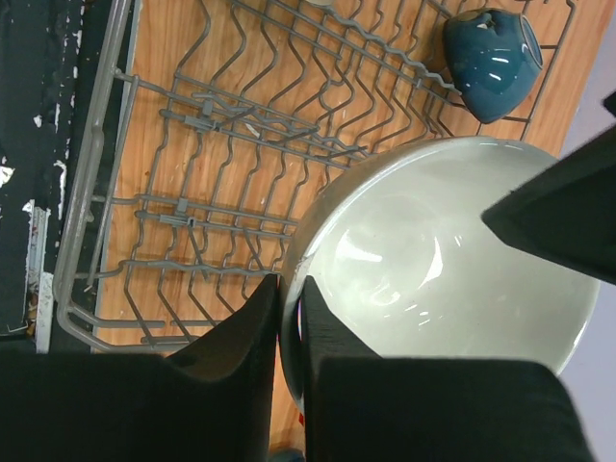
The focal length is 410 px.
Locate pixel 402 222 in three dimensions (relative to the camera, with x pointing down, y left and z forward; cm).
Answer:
(-0.4, -4.1, 17.8)

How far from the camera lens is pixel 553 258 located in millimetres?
117

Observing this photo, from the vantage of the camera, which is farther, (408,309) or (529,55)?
(529,55)

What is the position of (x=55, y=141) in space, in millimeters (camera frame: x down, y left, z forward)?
(-65, 182, 295)

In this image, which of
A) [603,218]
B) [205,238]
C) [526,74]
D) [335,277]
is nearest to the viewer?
[603,218]

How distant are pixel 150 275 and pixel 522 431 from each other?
0.376 meters

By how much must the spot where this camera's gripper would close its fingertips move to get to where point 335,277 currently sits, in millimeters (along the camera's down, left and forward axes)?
(1, -18, 27)

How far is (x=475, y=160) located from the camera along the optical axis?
0.140m

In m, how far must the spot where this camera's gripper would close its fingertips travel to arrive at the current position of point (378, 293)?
0.054

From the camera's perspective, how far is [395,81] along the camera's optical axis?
45.5cm

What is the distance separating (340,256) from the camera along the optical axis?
0.174 m

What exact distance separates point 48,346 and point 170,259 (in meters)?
0.120

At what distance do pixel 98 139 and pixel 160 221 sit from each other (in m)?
0.079

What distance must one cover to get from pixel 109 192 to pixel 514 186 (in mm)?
292

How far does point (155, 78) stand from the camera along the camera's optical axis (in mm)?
319

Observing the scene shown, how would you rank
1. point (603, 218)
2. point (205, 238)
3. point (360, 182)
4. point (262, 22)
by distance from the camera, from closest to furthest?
point (603, 218), point (360, 182), point (262, 22), point (205, 238)

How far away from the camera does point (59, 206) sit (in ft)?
1.022

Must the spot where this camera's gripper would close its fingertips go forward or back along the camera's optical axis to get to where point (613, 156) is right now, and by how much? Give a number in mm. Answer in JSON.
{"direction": "back", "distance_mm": 63}

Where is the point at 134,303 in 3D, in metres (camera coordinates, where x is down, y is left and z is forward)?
(0.065, 0.156, 0.370)

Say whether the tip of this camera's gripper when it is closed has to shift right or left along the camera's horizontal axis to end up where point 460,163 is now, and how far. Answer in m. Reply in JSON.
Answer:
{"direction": "right", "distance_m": 0.060}

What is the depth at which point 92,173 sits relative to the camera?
1.035 ft

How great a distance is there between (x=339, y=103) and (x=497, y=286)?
0.963 feet

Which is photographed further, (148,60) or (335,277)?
(148,60)

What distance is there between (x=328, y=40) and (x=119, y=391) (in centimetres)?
41.1

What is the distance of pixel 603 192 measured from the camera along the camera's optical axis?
0.093 meters

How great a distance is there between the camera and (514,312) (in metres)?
0.174

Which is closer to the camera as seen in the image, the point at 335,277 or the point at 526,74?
the point at 335,277
